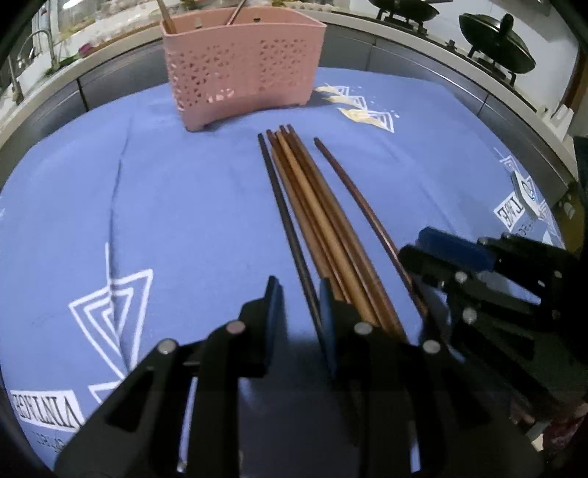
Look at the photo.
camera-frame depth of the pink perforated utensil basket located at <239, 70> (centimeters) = 17
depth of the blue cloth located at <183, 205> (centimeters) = 15
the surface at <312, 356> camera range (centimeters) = 11
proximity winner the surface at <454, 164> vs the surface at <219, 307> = surface at <219, 307>
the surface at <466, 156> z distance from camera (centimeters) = 25
